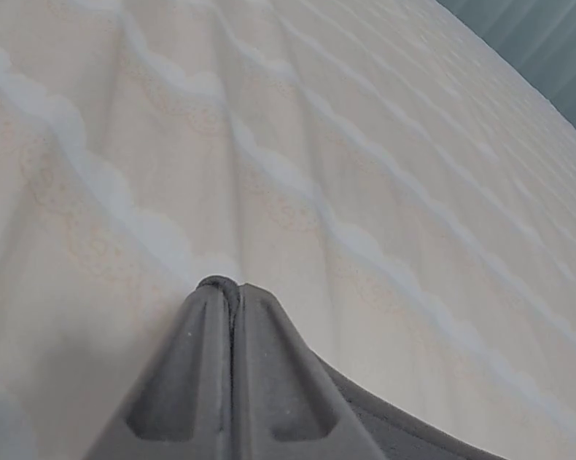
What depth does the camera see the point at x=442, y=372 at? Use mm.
182 mm.
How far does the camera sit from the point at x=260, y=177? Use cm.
17.4 cm.
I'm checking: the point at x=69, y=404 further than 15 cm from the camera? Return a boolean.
False
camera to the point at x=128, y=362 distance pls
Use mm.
110 mm.
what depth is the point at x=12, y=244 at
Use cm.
10.0 cm.
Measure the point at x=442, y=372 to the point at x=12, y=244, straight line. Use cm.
18.6 cm.
